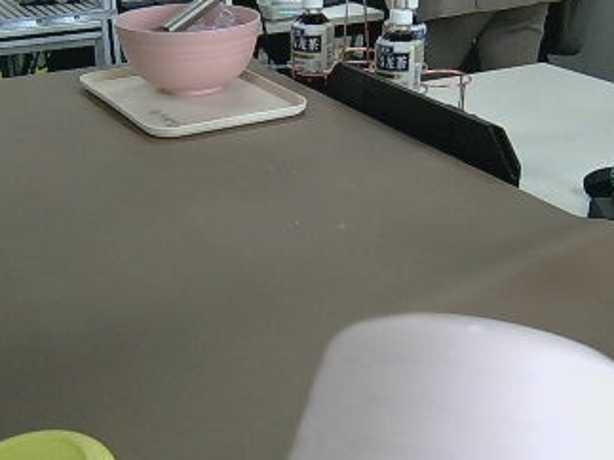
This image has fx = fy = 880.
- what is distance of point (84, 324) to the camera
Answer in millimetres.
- Approx. 653mm.
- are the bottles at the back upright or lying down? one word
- upright
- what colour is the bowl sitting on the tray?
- the bowl is pink.
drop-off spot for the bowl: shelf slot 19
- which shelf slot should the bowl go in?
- the bowl should go in shelf slot 19.
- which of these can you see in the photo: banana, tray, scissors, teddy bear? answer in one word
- tray
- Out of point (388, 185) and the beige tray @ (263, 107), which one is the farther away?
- The beige tray @ (263, 107).
